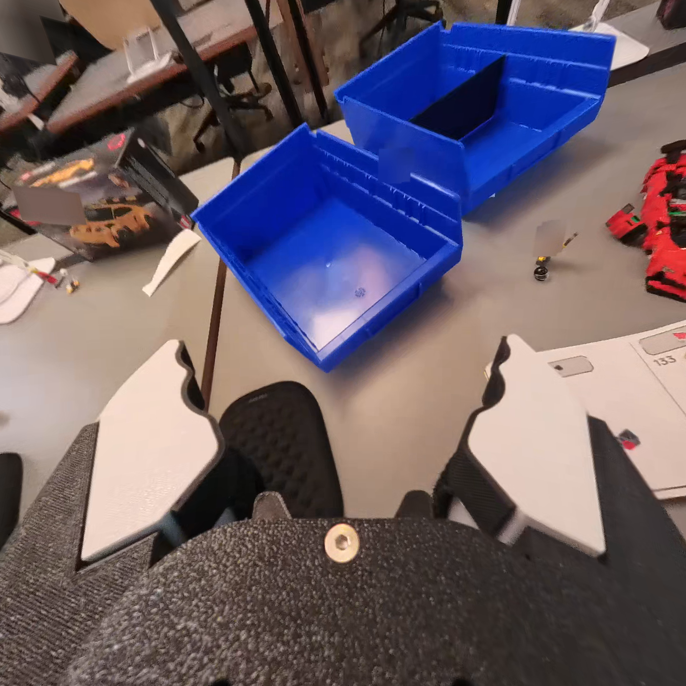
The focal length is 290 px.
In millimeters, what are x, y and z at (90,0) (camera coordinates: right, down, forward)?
(-1023, -1391, 1168)

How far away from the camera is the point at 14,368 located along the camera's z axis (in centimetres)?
51.6

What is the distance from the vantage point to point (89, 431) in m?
0.08

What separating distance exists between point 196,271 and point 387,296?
360mm

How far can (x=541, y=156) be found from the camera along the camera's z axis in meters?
0.36

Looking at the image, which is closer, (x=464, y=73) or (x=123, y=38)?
(x=464, y=73)

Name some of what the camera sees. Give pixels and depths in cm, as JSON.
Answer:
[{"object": "empty blue bin", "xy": [326, 241], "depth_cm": 44.4}, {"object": "black divider", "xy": [478, 100], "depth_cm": 43.0}, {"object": "black set box", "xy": [100, 200], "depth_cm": 46.6}, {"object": "open instruction booklet", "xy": [609, 401], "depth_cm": 25.2}]

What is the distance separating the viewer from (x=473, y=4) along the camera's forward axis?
217.0 centimetres

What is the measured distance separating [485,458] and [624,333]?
0.32 m

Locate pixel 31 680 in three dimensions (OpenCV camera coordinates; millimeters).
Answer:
(-43, 47, 40)

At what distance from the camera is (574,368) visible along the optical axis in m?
0.27

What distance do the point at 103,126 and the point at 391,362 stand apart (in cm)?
211.5

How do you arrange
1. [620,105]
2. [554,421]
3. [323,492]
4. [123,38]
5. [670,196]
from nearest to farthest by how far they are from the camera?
[554,421], [323,492], [670,196], [620,105], [123,38]

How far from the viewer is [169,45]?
4.436ft

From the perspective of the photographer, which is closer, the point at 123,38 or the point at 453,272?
the point at 453,272

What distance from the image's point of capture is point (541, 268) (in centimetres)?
32.1

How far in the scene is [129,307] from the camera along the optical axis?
19.74 inches

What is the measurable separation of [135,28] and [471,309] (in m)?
1.99
